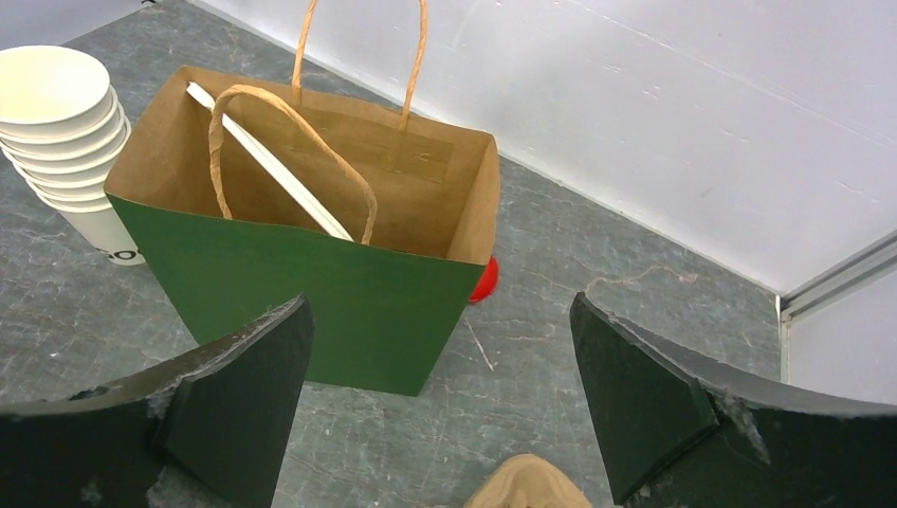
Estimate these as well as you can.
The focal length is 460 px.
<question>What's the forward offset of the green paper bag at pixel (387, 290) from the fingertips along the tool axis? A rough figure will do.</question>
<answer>It's 0.09 m.</answer>
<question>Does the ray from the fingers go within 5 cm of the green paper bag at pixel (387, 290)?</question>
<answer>no</answer>
